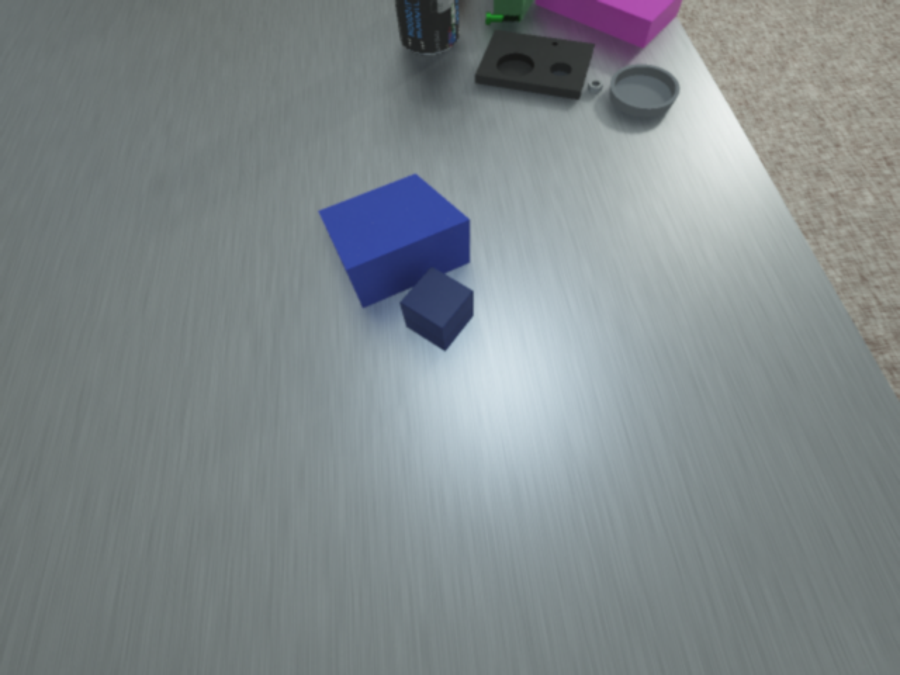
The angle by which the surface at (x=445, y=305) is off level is 0 deg.
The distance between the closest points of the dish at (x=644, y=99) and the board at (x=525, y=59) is 0.025 m.
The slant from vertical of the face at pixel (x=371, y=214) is 65 deg.
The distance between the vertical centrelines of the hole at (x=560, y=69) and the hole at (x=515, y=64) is 0.046 m.
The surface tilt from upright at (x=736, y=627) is 90 deg.
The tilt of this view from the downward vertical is 27 deg.
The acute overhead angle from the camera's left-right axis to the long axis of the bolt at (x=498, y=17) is 5 deg.
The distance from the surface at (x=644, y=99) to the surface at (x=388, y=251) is 0.319 m.
